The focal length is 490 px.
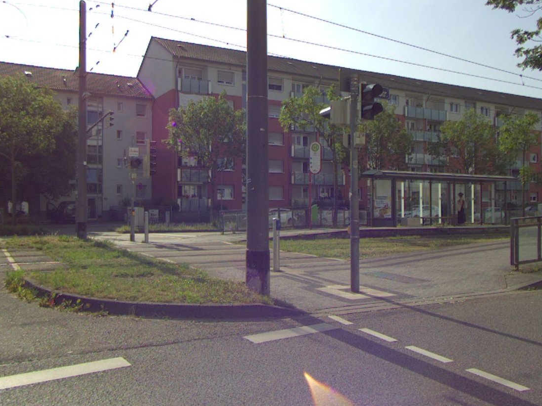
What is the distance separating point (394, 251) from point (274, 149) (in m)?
37.4

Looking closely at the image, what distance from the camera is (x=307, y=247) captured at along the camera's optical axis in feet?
45.4

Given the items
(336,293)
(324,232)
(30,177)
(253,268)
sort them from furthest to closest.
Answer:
(30,177) → (324,232) → (336,293) → (253,268)

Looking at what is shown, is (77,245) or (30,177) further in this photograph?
(30,177)

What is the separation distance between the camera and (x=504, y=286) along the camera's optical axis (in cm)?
863

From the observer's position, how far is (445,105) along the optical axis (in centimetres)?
6281

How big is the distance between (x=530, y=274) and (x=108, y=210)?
129 feet

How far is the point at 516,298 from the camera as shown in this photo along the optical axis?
777 centimetres

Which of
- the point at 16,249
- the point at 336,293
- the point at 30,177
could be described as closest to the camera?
the point at 336,293

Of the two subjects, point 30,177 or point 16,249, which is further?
point 30,177

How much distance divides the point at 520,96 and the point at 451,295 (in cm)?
7224

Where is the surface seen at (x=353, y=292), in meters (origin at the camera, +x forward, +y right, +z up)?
(7.87, 1.26, -1.35)

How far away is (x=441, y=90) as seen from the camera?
205ft

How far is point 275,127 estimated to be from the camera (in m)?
49.4

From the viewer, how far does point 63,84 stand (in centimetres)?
4263

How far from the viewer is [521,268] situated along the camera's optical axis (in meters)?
9.87

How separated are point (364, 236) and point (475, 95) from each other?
55.0 meters

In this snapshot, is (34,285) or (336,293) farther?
(336,293)

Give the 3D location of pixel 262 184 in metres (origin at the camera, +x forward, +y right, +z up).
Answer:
(6.90, -0.13, 0.25)

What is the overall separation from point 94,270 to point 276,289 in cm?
369

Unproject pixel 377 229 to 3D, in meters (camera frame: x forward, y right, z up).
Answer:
(20.76, 4.31, -1.03)

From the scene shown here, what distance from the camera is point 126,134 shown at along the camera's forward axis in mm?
46177

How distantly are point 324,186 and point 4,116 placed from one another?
35400 mm
